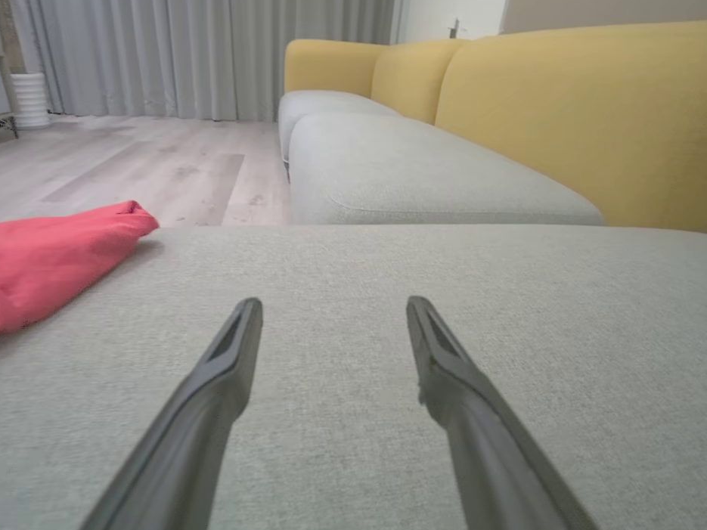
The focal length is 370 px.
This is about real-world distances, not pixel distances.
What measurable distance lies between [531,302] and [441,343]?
9.25 inches

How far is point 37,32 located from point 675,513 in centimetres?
430.9

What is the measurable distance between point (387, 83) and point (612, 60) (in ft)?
5.417

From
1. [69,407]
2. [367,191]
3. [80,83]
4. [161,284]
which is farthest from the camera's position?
[80,83]

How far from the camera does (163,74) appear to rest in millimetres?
3169

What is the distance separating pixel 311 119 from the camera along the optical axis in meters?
1.356

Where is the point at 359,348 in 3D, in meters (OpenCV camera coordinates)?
(0.004, 0.053, 0.232)

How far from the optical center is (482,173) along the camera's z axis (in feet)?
2.520

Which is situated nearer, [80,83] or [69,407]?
[69,407]

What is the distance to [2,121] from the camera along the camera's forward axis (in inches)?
90.08

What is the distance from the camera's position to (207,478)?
0.063 metres

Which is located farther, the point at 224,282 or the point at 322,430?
the point at 224,282

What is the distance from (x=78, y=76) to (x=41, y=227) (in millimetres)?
3830

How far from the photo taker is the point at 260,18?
3136mm

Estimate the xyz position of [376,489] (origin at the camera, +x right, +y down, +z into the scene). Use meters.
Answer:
(0.010, 0.099, 0.159)

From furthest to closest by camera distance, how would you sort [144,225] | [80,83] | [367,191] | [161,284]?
[80,83] → [367,191] → [144,225] → [161,284]

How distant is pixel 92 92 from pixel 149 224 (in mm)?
3789

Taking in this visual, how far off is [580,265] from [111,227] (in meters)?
0.423

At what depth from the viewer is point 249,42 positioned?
3.198 metres

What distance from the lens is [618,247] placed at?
1.419ft

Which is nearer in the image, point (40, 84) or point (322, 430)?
point (322, 430)

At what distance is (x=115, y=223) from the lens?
298 millimetres

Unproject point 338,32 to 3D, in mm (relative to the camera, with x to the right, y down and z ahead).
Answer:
(-134, -2055, 3304)
